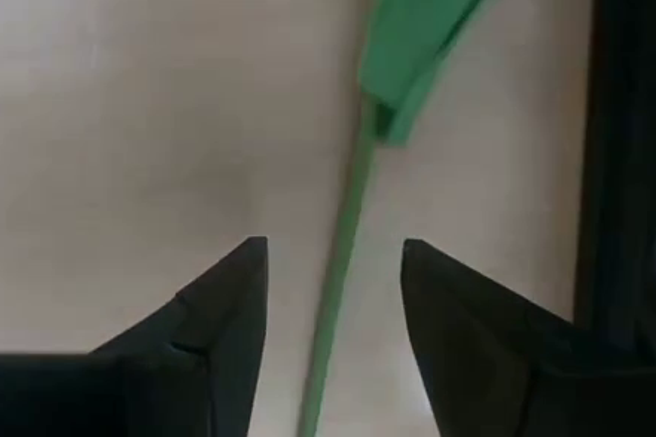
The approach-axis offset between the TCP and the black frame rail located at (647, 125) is 2.2 cm.
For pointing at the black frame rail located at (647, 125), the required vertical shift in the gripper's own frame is up.
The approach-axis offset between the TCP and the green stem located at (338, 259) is 1.7 cm.
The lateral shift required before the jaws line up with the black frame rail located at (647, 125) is 8.0 cm right.
